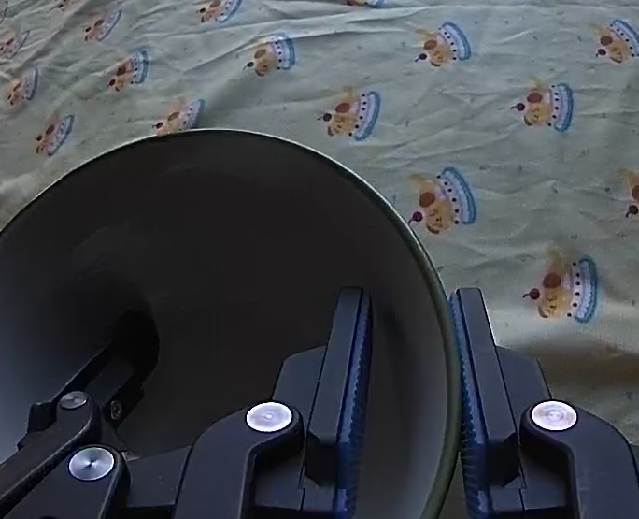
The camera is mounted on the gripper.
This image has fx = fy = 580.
The point at (182, 90) lies at roughly 38.5cm from the camera.
The distance between the lens and the point at (572, 223) is 27.8cm.
The depth of the point at (509, 483) is 7.5cm.
The distance between the lens and the point at (495, 77) is 32.6cm.
Of the point at (501, 499) and the point at (383, 55), the one sitting further away is the point at (383, 55).
The camera sees the point at (459, 11) at a depth of 35.7cm.
